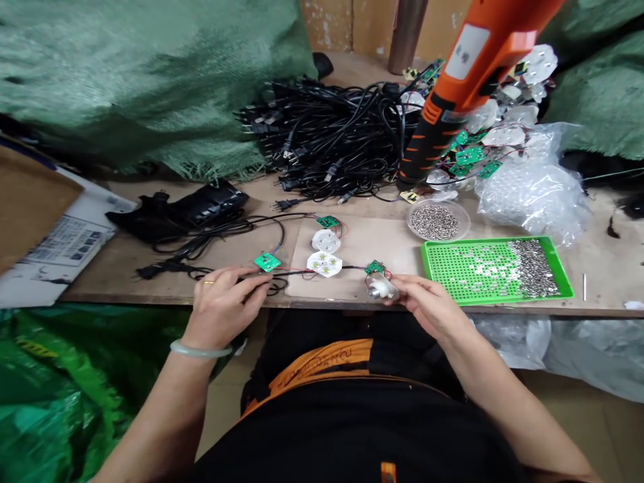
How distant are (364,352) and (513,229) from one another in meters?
0.417

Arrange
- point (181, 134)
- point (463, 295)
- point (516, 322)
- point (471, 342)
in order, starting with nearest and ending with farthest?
point (471, 342) → point (463, 295) → point (181, 134) → point (516, 322)

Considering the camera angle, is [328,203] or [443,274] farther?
[328,203]

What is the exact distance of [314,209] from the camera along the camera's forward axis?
1.443 feet

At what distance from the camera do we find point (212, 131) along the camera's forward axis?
0.385 metres

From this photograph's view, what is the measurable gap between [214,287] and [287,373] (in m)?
0.220

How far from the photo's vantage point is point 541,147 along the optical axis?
294mm

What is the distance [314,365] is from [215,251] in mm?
313

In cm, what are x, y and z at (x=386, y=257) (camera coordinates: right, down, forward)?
(12.3, 4.1, 38.5)

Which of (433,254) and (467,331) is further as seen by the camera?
(433,254)

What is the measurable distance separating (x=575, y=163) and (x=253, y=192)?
0.652 meters

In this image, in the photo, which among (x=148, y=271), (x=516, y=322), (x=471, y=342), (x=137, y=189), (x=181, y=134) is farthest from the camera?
(x=516, y=322)

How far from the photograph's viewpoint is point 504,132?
11.14 inches

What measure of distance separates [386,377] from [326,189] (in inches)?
16.22

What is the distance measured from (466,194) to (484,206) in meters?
0.090

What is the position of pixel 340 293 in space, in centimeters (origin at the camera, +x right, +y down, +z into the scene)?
(3.4, 12.1, 37.2)

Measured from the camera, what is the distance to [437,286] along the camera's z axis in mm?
278

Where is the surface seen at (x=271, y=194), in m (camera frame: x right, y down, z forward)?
(-0.097, -0.127, 0.465)

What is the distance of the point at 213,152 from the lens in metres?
0.417

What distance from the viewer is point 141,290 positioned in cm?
43.4

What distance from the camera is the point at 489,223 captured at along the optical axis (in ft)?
1.175

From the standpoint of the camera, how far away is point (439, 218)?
370mm

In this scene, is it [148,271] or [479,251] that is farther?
[148,271]
